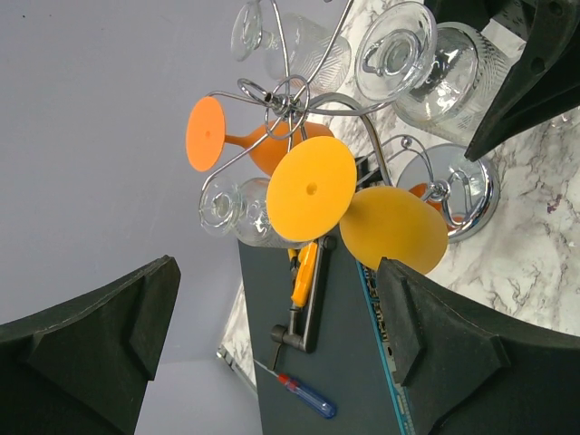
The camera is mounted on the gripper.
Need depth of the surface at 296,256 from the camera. 64.3 cm
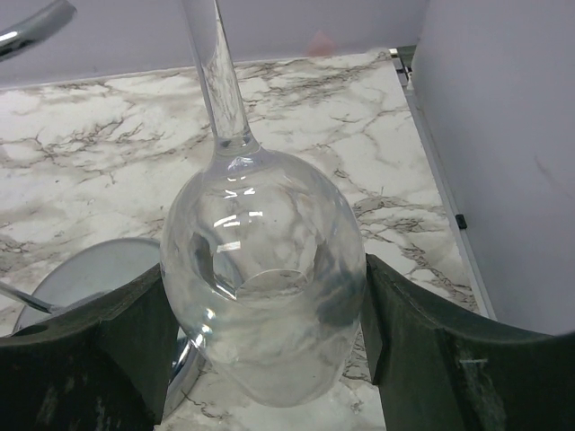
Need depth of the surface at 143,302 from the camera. 10.2 cm
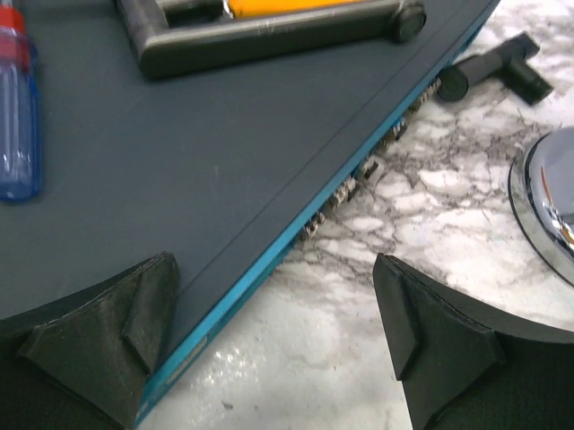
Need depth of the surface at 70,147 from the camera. 18.1 cm
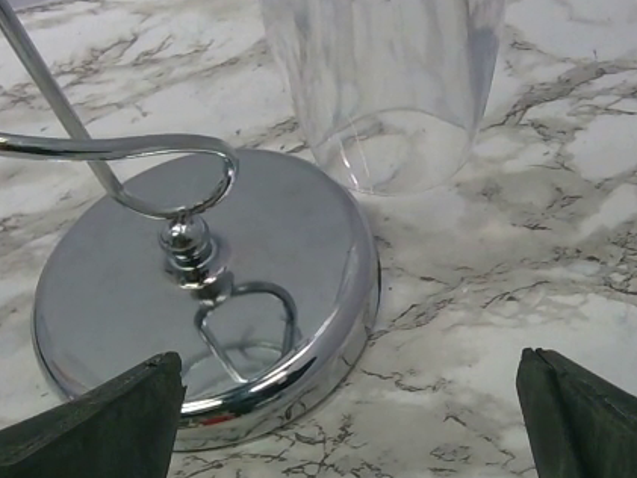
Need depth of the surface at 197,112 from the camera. 35.2 cm
